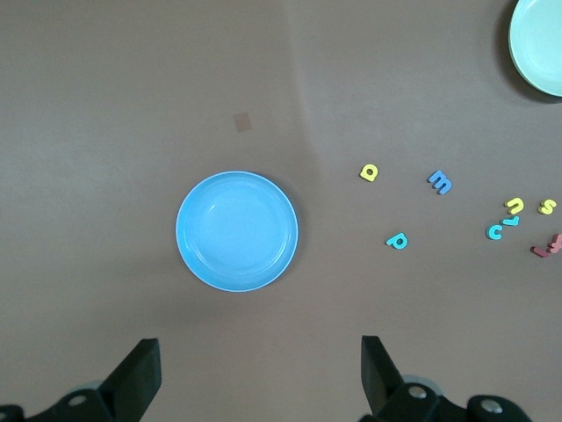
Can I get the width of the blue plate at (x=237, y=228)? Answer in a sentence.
To fit around the blue plate at (x=237, y=228), the fingers should spread 19.6 cm.
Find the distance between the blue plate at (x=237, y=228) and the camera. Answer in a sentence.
The camera depth at the blue plate at (x=237, y=228) is 56.8 cm.
